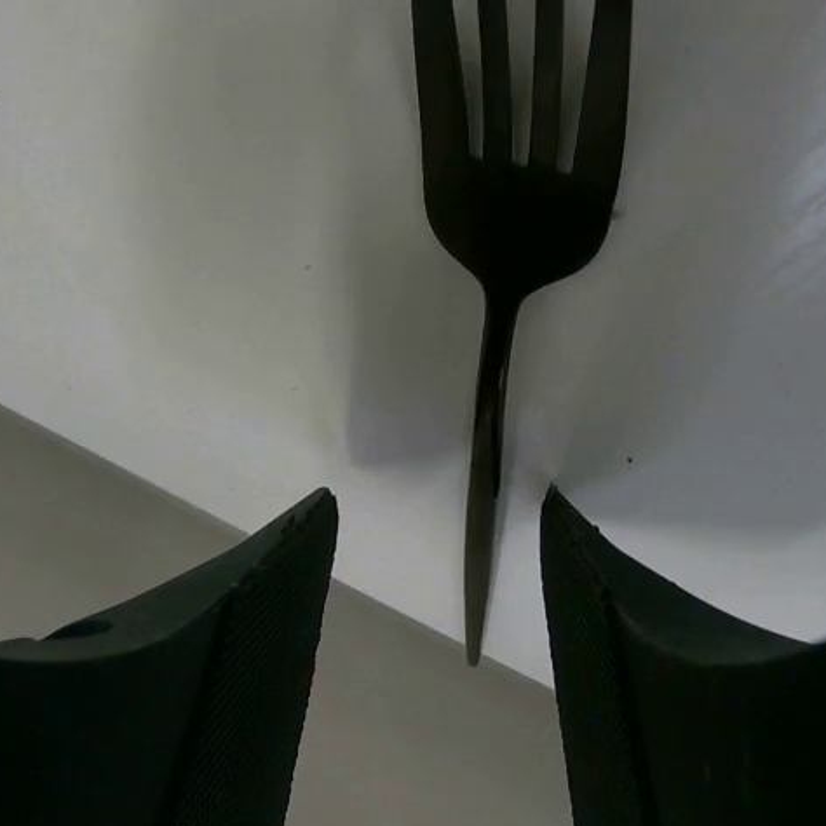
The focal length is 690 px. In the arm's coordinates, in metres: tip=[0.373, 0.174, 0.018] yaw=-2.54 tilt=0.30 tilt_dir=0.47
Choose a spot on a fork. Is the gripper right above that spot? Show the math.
Fork: pixel (506, 192)
Spot straight below the gripper: (443, 478)
Error right in the picture ≈ 0.012 m
Error up in the picture ≈ 0.074 m
Picture right, in the arm's axes = (cos(yaw), sin(yaw)) = (cos(-2.54), sin(-2.54)) = (-0.824, -0.566)
Picture up, in the arm's axes = (-sin(yaw), cos(yaw)) = (0.566, -0.824)
Move = error right × picture right + error up × picture up = 0.012 × (-0.824, -0.566) + 0.074 × (0.566, -0.824) = (0.032, -0.068) m
Target = tip + move = (0.373, 0.174) + (0.032, -0.068) = (0.405, 0.106) m
Length of the move = √(0.032² + (-0.068)²) = 0.075 m
Lined up (within 0.02 m)? 0.075 ≥ 0.02, so no
